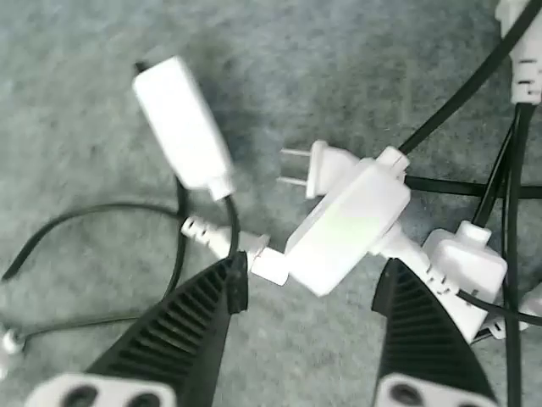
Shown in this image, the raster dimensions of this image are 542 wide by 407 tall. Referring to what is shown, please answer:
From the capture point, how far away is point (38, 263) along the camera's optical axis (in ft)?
0.710

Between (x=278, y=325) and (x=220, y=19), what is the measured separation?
0.149 metres

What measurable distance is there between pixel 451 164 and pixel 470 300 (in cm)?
5.7

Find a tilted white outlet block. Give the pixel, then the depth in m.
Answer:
(348, 225), 0.132 m

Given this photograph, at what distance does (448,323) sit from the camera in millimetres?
95

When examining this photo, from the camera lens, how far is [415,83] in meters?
0.162

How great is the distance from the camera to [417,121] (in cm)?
16.5

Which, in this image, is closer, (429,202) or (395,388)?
(395,388)

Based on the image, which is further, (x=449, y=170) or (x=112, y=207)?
(x=112, y=207)

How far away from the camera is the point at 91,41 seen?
187 millimetres

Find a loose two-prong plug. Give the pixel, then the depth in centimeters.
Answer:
(318, 167), 16.9 centimeters

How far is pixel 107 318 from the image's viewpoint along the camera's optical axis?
213 mm

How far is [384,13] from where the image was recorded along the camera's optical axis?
16.0 cm

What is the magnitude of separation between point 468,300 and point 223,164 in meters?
0.113

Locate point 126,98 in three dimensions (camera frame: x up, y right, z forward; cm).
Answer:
(5.2, -7.5, 18.8)

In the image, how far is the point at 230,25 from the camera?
173 mm

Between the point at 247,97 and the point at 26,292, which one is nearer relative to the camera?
the point at 247,97

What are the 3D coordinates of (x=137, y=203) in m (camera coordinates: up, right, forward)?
(0.000, -0.073, 0.197)

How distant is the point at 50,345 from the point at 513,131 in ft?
0.866
